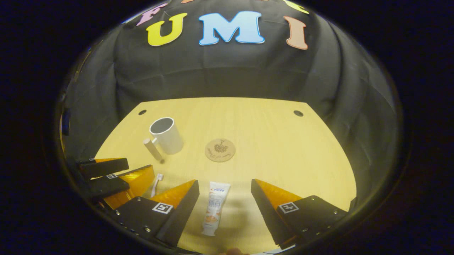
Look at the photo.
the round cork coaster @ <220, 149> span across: 9 cm
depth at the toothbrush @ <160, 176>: 23 cm
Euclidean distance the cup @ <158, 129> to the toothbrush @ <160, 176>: 15 cm
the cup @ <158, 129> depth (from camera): 28 cm
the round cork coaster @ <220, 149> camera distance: 32 cm
